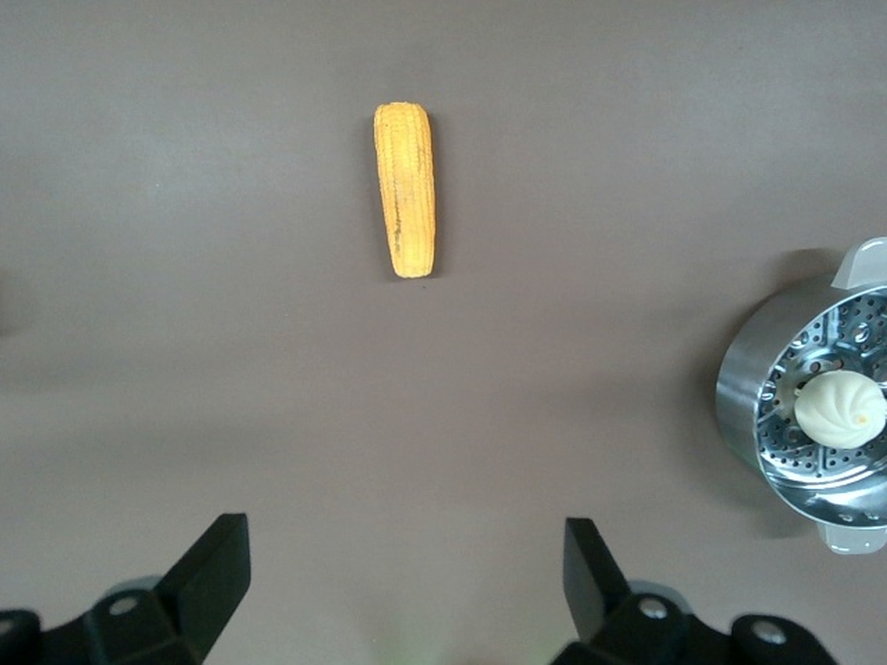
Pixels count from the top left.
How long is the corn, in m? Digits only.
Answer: 0.153
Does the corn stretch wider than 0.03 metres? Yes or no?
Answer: yes
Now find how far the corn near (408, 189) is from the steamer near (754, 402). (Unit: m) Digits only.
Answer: 0.364
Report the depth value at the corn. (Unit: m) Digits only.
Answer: 0.470
